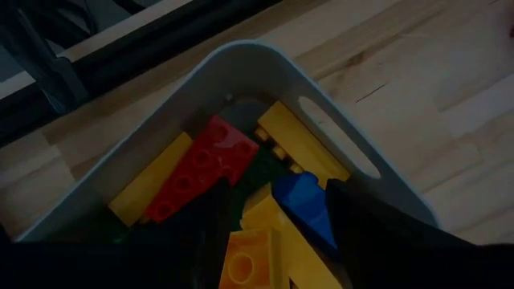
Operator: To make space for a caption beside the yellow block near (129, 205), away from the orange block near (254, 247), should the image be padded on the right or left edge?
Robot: left
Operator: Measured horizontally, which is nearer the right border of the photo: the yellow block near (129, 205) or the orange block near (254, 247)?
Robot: the orange block
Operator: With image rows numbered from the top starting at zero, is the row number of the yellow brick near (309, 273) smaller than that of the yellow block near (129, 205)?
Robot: no
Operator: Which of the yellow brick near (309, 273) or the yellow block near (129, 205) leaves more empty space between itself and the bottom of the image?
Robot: the yellow block
